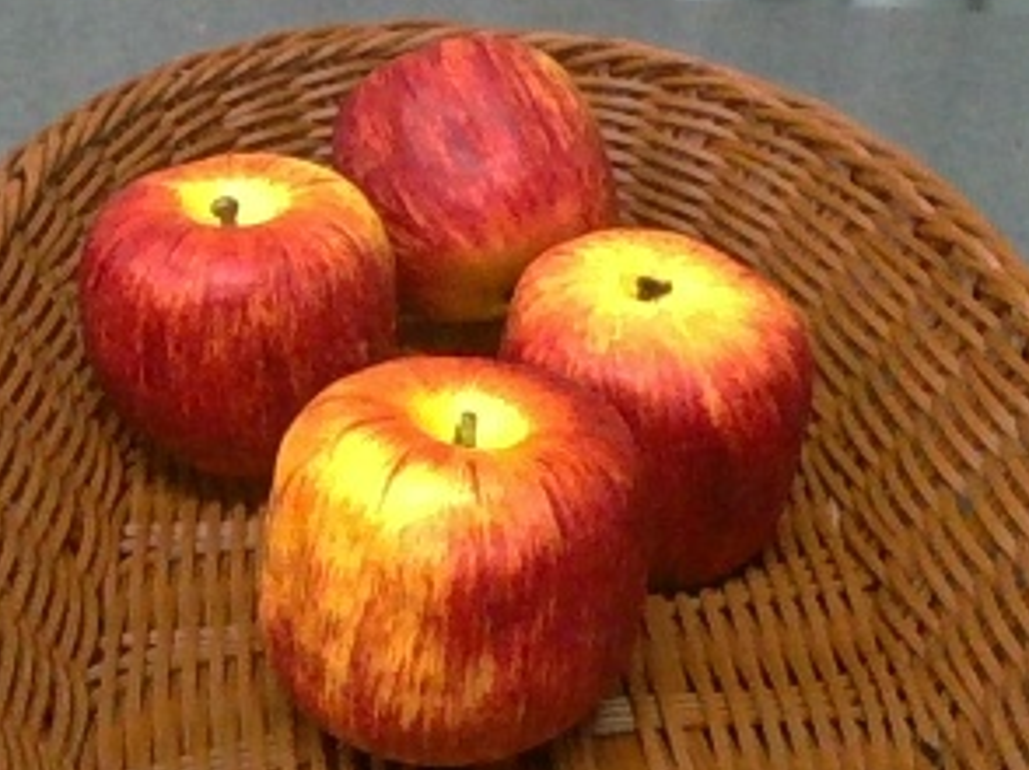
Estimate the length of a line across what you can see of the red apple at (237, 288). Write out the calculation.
Physical size ≈ 7.1 cm
Endpoints: (116, 410), (344, 182)
Size in pixels = √((344 − 116)² + (410 − 182)²) = 322 px
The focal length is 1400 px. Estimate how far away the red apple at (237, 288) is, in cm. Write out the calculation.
Depth = focal length × physical size ÷ size in pixels = 1400 × 7.1 ÷ 322 = 30.9 cm
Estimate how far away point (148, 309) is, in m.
0.293
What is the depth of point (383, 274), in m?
0.312
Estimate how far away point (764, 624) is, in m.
0.289
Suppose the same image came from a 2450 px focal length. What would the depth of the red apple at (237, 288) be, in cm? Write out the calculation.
Depth = focal length × physical size ÷ size in pixels = 2450 × 7.1 ÷ 322 = 54.0 cm
